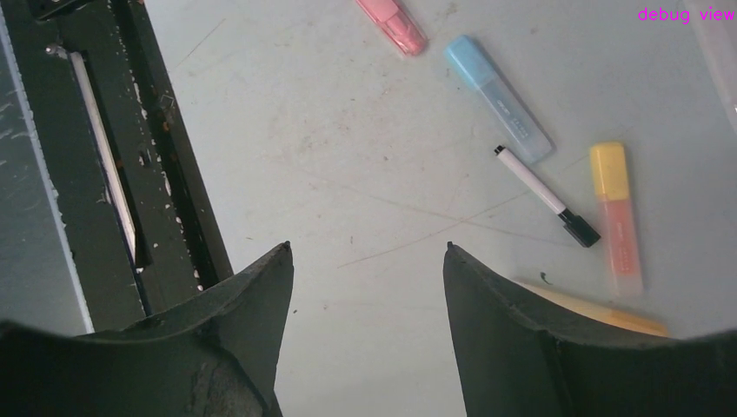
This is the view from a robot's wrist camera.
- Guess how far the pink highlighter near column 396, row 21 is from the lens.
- The distance from the camera to the pink highlighter near column 396, row 21 comes out to 0.315 meters.
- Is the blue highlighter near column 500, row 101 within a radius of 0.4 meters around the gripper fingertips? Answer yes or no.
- yes
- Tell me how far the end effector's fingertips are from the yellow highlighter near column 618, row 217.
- The distance separating the yellow highlighter near column 618, row 217 from the fingertips is 0.228 meters.
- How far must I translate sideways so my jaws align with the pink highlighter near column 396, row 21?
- With respect to the gripper tips, the lateral displacement of the pink highlighter near column 396, row 21 is 0.023 meters right.
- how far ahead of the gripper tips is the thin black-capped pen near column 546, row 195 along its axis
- For the fingertips to be even with the thin black-capped pen near column 546, row 195, the arm must advance 0.111 meters.
